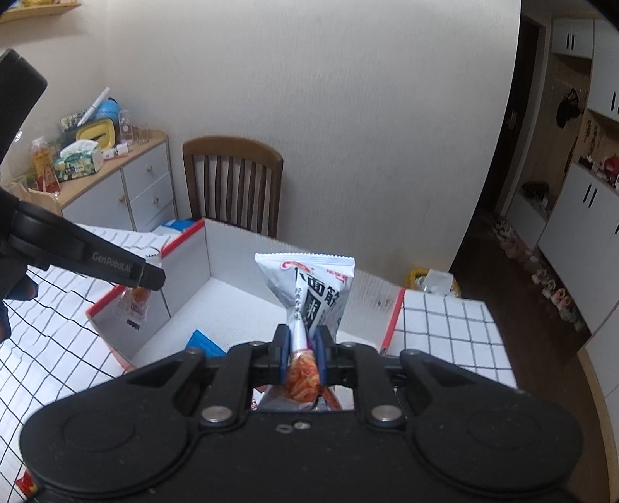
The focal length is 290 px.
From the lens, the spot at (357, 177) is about one hundred four centimetres away.
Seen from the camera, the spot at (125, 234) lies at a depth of fifty centimetres.
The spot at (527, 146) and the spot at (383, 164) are two hundred thirteen centimetres apart.
